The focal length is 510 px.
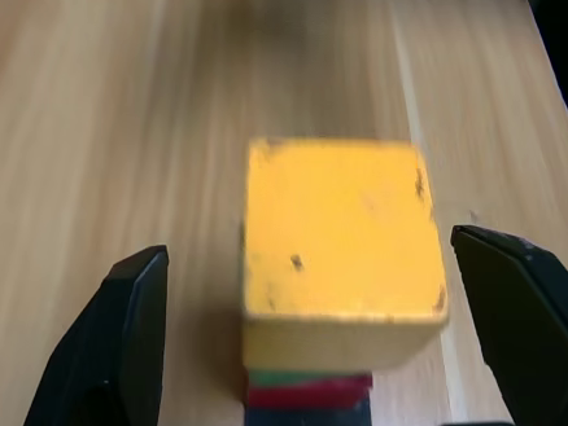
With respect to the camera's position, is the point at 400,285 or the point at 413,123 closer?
the point at 400,285

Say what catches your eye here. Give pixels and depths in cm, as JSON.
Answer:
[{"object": "yellow block", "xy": [341, 251], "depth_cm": 11.3}]

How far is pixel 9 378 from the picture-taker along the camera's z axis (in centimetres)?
18.3

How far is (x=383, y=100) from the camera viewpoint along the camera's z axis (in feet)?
0.933

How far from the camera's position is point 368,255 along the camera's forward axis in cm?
11.3

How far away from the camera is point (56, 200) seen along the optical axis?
22.2 centimetres

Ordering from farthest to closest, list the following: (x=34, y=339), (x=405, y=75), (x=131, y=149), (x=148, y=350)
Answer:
(x=405, y=75)
(x=131, y=149)
(x=34, y=339)
(x=148, y=350)

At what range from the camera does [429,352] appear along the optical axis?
21.5 centimetres

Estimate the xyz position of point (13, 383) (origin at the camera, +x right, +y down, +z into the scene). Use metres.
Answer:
(-0.101, 0.064, 0.182)

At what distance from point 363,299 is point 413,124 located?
18.9 centimetres

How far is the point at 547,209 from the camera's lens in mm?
263

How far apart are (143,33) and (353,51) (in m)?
0.119

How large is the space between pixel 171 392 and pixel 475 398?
121 millimetres

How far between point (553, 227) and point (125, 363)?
23.7 centimetres

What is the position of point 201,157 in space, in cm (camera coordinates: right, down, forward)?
(-4.0, -2.7, 24.7)

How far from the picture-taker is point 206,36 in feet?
0.940

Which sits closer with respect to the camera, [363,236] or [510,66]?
[363,236]

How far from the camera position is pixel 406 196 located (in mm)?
122
